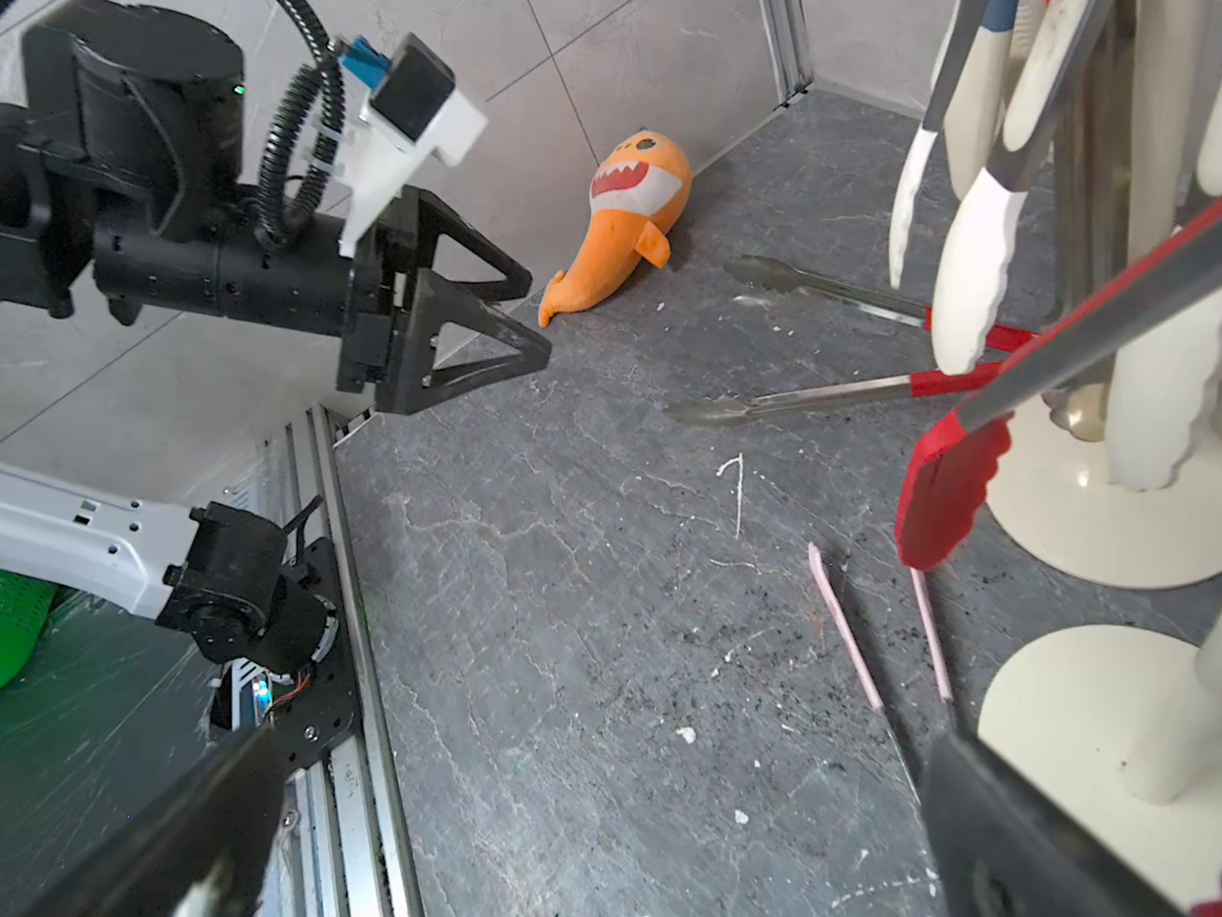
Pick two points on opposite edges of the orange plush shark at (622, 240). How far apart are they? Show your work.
Real size ≈ 8.8 cm
Edge pixels: (590, 226), (668, 260)
Size in pixels = √((668 − 590)² + (260 − 226)²) = 85 px
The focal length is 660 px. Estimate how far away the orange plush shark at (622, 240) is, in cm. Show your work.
Distance from the camera = focal length × real size / size in pixels = 660 × 8.8 / 85 = 68.3 cm
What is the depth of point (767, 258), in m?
0.638
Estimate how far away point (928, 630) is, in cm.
38.6
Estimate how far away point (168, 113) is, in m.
0.247
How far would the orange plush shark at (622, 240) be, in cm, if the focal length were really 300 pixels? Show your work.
Distance from the camera = focal length × real size / size in pixels = 300 × 8.8 / 85 = 31.1 cm
